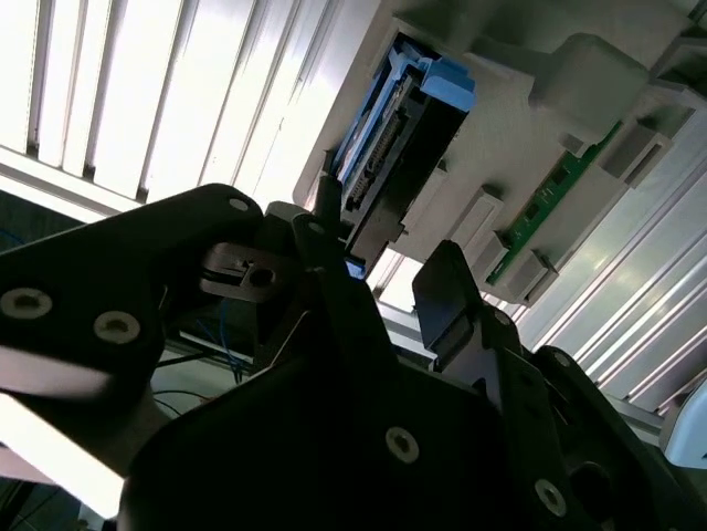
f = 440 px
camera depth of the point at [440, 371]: 0.120 m.
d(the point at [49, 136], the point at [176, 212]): 0.288 m.
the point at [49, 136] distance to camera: 0.307 m.
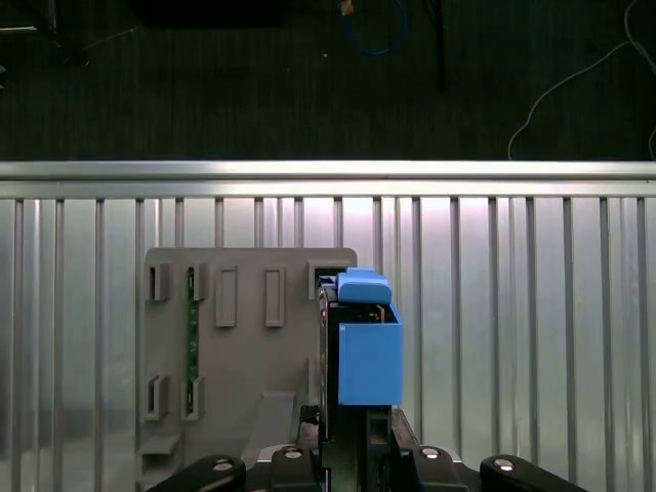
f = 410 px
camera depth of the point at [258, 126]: 1.209 m.
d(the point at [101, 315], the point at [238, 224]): 0.161 m.
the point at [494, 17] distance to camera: 1.260 m.
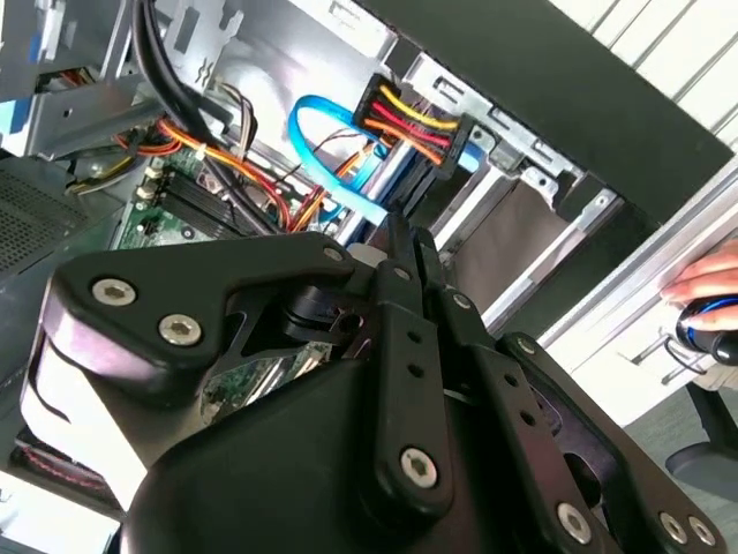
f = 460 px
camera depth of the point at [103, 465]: 0.072 m.
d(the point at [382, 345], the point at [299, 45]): 0.299 m.
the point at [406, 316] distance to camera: 0.099 m.
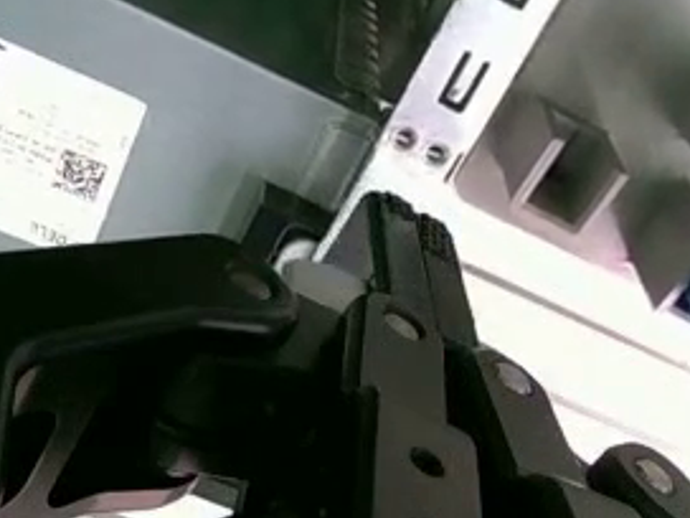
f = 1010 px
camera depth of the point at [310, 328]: 0.122 m.
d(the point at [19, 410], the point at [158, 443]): 0.021 m.
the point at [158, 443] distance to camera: 0.108 m.
